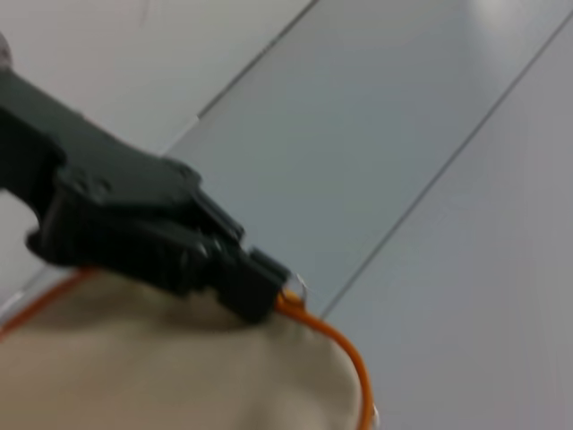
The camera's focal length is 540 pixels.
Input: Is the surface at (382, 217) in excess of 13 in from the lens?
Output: yes
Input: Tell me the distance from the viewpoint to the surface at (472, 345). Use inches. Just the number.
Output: 22.1
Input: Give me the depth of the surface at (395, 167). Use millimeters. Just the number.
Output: 672
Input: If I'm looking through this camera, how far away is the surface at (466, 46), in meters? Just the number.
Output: 0.735
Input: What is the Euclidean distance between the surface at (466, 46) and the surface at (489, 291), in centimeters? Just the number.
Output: 34.6
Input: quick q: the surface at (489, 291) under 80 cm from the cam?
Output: yes
